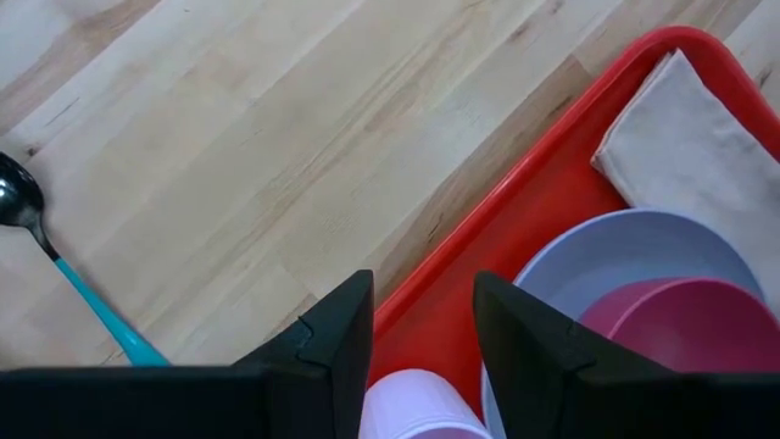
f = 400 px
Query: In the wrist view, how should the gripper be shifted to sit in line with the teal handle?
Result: 18.2 centimetres left and 12.0 centimetres down
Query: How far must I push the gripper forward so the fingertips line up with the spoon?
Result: 13.6 centimetres
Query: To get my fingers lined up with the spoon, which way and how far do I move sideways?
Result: 24.1 centimetres left
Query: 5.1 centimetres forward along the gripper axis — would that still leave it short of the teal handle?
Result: Yes
